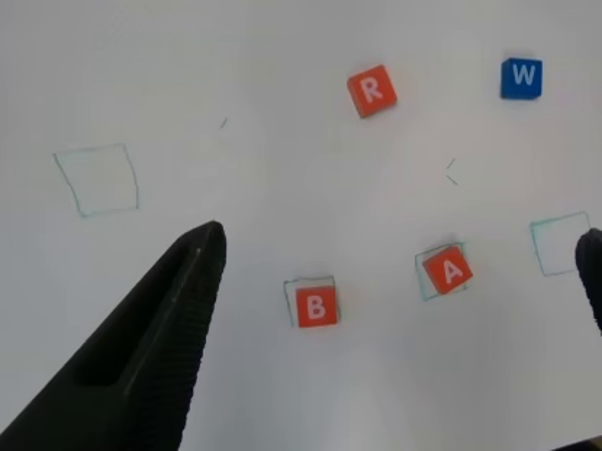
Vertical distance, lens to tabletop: 14.9 inches.
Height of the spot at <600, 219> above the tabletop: 0.0 inches.
